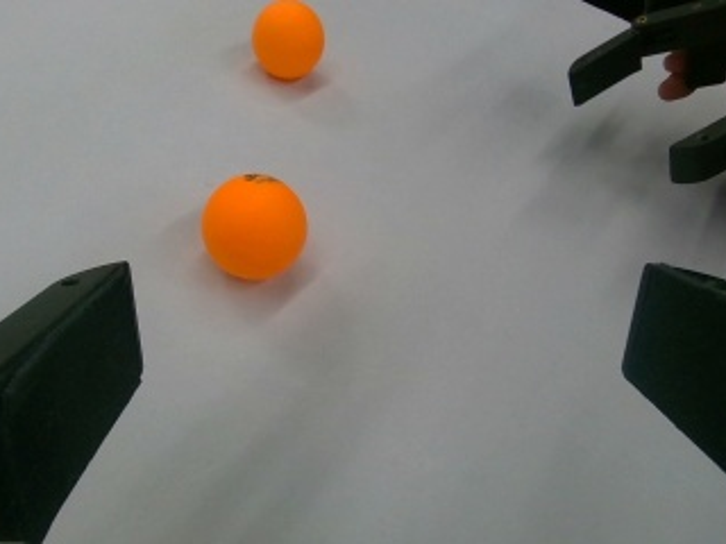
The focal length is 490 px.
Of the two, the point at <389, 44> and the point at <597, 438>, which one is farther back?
the point at <389, 44>
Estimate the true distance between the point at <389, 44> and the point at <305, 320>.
about 22.5cm
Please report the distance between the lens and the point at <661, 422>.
about 20.7cm
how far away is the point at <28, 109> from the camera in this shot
about 22.1cm
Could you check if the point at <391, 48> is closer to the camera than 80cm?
yes
